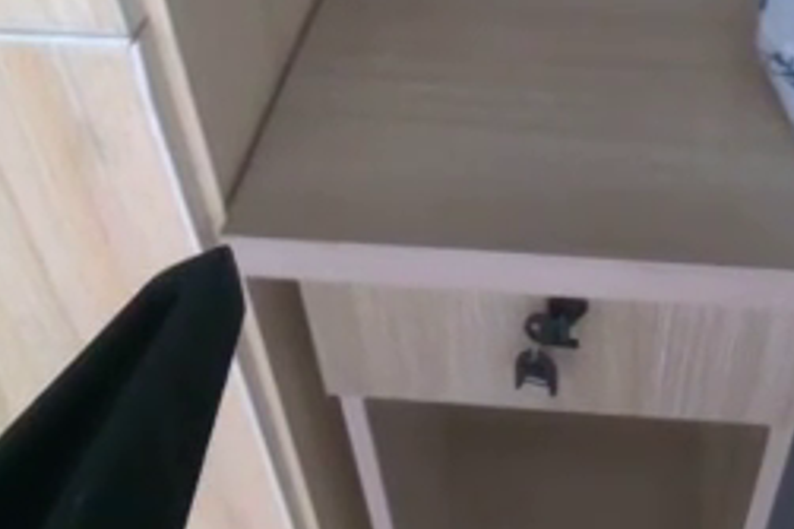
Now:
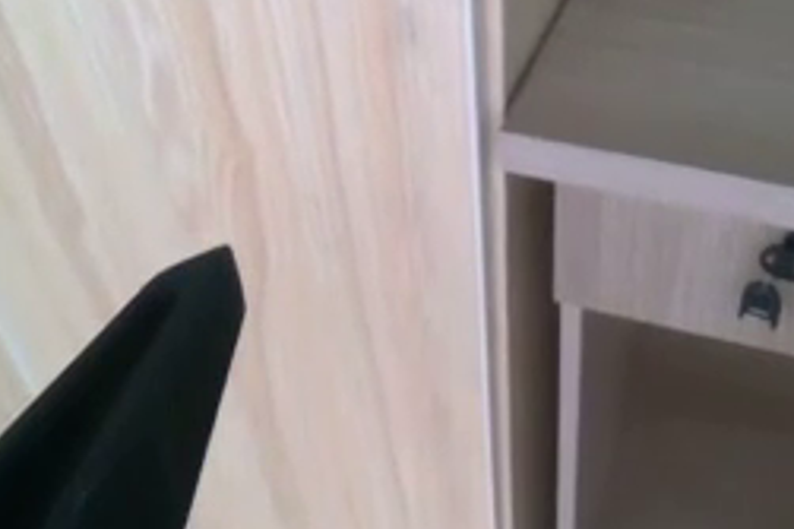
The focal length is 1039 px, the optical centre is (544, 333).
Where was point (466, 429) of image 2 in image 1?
out of view
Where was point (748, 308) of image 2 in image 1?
[524, 377]
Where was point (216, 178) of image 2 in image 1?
out of view
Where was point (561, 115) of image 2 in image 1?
[289, 208]
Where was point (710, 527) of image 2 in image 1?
out of view
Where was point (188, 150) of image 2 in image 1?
out of view
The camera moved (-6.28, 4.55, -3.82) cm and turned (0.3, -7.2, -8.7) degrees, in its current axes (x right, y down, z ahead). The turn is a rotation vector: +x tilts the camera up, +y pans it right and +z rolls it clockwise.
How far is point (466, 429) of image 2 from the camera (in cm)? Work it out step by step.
Same point in image 1: out of view, so can't triangulate
Depth by eye ≈ 78.8 cm
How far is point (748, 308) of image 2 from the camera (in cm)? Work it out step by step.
Same point in image 1: (524, 377)
Lens distortion: small
Without the rotation = (524, 377) rotated by (-0.3, 7.2, 8.7) degrees = (648, 389)
Shift in x = 648 - 748 = -100 px
Pixels from centre = 648 - 544 = 104 px
Depth = (focal length · move right - pixels from centre · move ahead) / shift = (1039 · (-6.28) - 104 · (-3.82)) / (-100) = (-6524.92 - (-397.28)) / (-100) = -6127.64 / (-100) = 61.3 cm
